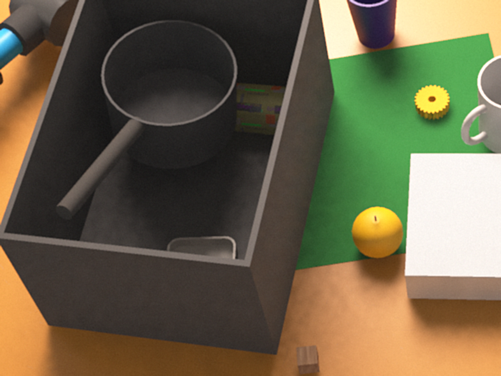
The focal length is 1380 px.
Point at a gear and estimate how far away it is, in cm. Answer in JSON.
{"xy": [432, 102], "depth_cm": 184.8}
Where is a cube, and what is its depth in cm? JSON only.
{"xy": [308, 359], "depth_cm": 164.5}
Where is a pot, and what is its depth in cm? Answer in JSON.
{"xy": [163, 92], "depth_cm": 182.2}
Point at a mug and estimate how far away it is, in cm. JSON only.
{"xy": [487, 108], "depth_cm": 172.4}
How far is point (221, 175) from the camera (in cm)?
183.3
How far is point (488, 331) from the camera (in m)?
1.656
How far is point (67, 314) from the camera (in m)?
1.710
